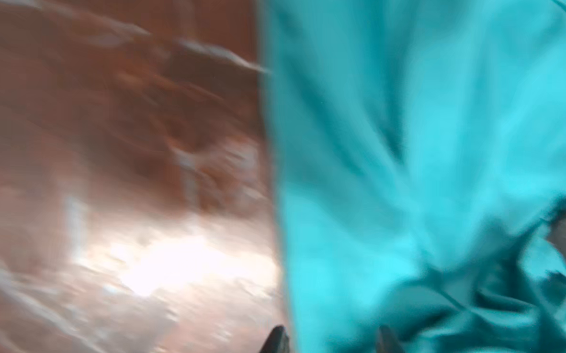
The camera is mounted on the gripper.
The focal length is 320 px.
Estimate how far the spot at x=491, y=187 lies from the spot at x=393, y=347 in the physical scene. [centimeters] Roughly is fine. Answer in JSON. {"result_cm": 10}
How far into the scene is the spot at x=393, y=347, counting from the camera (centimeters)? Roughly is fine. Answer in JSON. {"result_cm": 8}
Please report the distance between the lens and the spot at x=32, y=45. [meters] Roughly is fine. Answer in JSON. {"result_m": 0.08}
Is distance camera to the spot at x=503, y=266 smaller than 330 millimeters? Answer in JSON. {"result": true}
